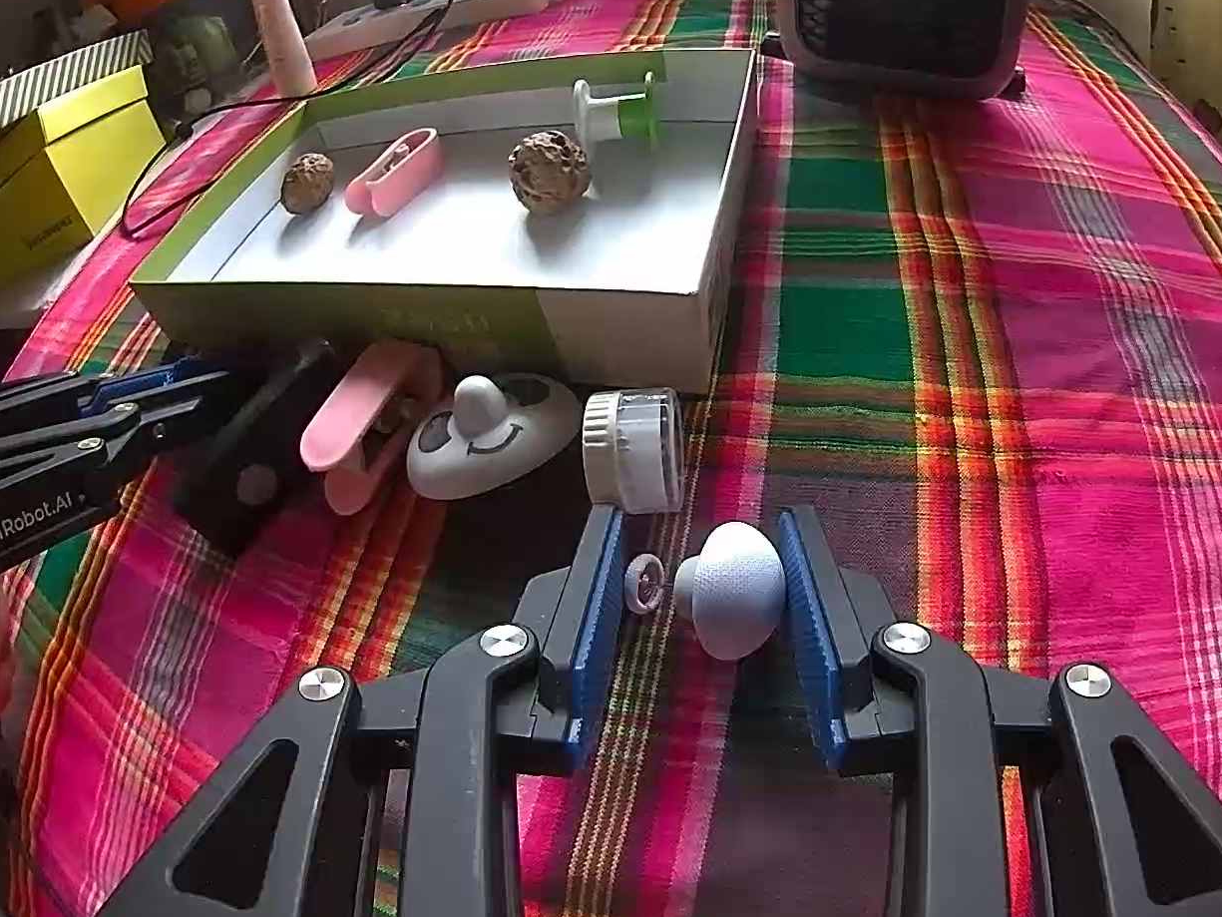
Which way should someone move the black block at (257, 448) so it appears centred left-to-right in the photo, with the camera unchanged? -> Right.
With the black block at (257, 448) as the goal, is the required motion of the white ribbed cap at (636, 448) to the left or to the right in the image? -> Left.
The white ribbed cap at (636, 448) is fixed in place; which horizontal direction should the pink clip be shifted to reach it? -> Right.
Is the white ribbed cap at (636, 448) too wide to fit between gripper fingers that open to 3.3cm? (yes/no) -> No.
